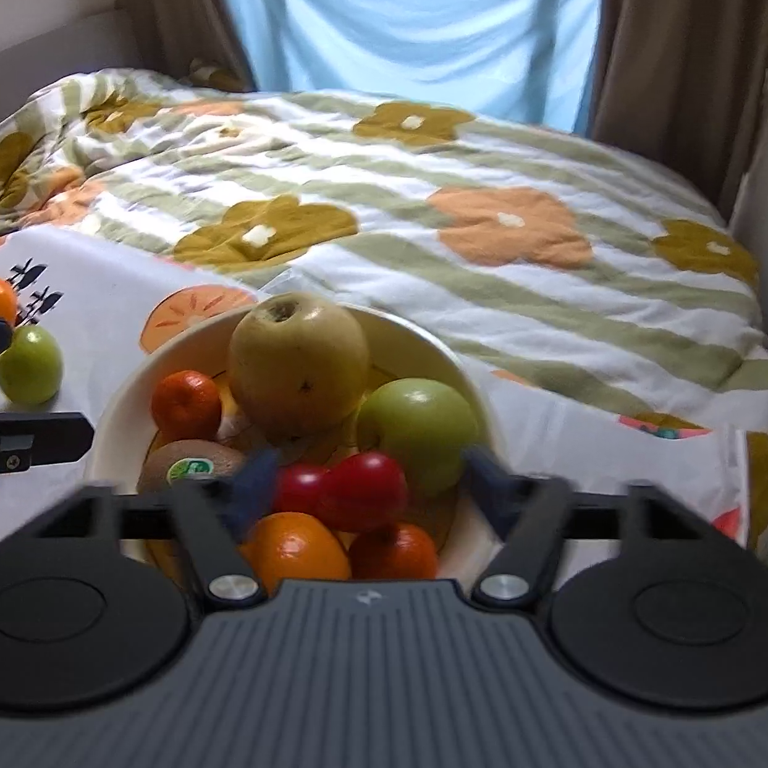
Which direction, right or left, is a sideways-moving arm going if it passes over the red tomato at (366, 493) before the kiwi?
=> left
After releasing the kiwi, which way in the camera image should the wrist move to get to the red tomato at (366, 493), right or left?
=> right
If you could just squeeze the pear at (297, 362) through an opening, would the red tomato at (366, 493) make it through that same opening?
=> yes
